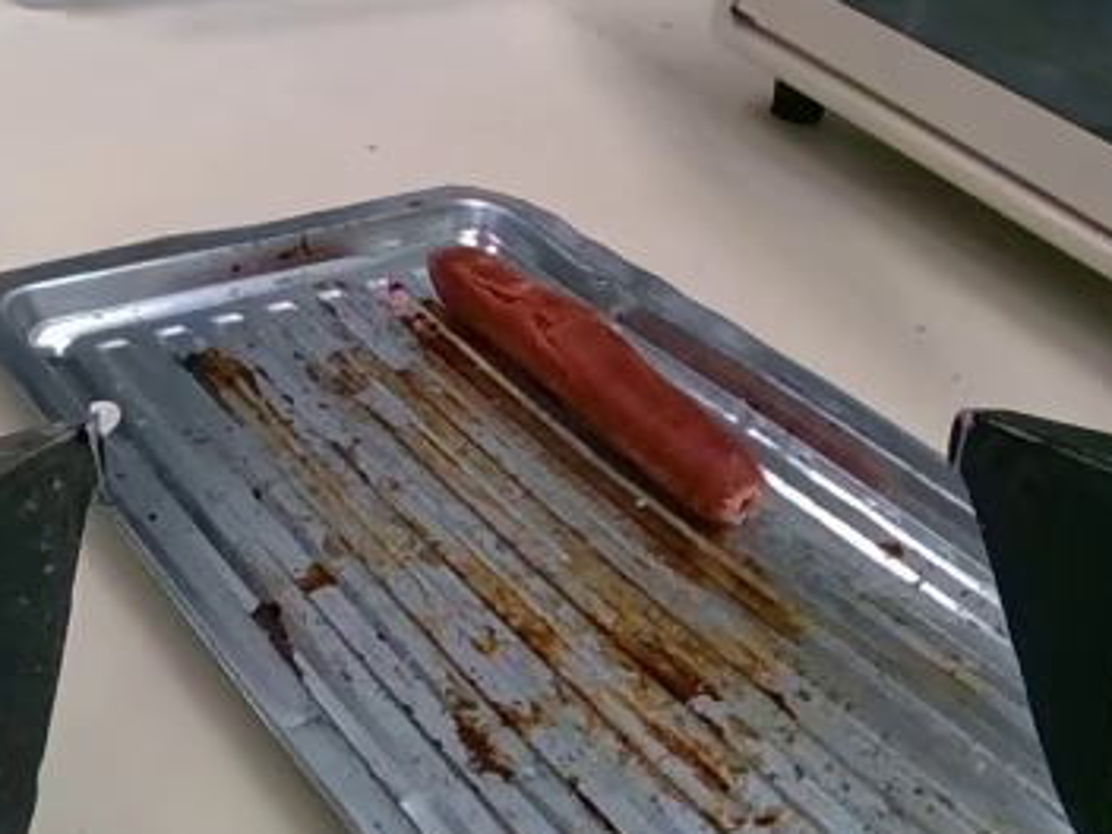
Edge to edge, the sausage at (589, 380) spans 0.8 in.
The camera's distance to the sausage at (589, 380) comes out to 10.0 in.
